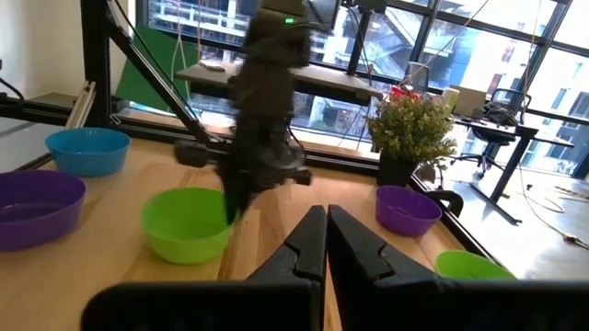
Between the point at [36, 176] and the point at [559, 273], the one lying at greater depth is the point at [559, 273].
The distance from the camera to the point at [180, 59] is 107 in.
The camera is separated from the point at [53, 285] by 12 in.
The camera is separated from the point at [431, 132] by 23 in.
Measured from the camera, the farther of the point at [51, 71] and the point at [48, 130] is the point at [51, 71].
